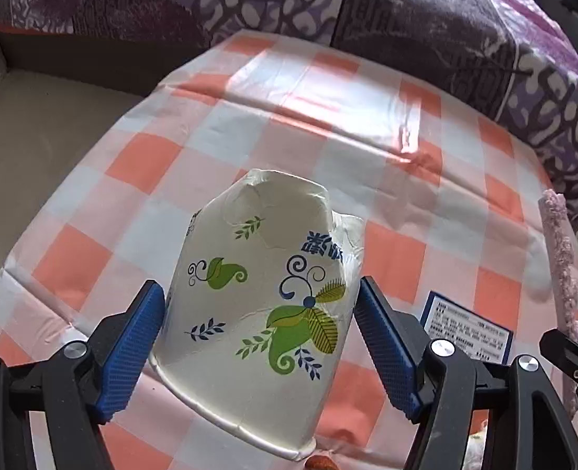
What is the depth value of the spot at pixel (197, 241)? Give it in centimetres. Round it. -> 11 cm.
What is the depth value of the spot at pixel (183, 29)? Give it in centimetres. Round it. -> 43 cm.
What is the depth value of the spot at pixel (29, 337)? Give it in centimetres. Round it. -> 18 cm.
What is the depth value of the spot at pixel (392, 282)? Give it in centimetres. Round it. -> 24 cm.
What is the depth value of the spot at pixel (73, 0)? Give it in centimetres. Round it. -> 42 cm.
What is the depth value of the spot at pixel (225, 411)? Give it in centimetres. Round it. -> 8 cm.
